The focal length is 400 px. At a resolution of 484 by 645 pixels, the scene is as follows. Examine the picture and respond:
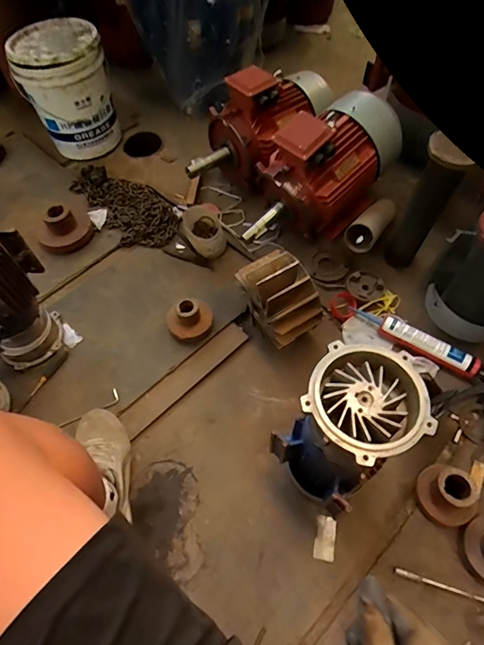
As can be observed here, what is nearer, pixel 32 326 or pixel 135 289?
pixel 32 326

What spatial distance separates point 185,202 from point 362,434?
1.057 meters

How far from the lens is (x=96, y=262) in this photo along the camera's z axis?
3.915ft

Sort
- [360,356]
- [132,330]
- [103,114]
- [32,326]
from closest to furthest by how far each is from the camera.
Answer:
[360,356] < [32,326] < [132,330] < [103,114]

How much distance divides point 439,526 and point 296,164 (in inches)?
36.27

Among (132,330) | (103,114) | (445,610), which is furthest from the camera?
(103,114)

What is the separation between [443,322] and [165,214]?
86.1cm

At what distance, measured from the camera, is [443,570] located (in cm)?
80.3

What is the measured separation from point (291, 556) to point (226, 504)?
0.541ft

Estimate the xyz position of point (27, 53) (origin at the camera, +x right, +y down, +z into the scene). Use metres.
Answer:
(-0.613, -0.771, 1.146)

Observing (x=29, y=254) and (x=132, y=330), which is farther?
(x=132, y=330)

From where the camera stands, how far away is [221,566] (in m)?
0.809

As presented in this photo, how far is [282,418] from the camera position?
95.9 centimetres

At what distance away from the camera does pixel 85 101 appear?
1.241 metres

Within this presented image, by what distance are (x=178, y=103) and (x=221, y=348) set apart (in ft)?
3.345

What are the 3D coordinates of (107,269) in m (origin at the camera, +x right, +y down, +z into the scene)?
(-0.403, -0.159, 1.196)

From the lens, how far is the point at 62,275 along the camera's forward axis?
1.165m

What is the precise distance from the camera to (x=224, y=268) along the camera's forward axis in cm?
121.5

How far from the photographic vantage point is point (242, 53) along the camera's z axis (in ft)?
4.551

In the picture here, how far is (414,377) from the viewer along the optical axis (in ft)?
1.868

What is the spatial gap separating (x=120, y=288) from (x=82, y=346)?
0.648 ft

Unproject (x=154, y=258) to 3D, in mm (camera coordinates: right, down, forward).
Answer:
(-261, -192, 1198)

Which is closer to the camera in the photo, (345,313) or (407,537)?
(407,537)
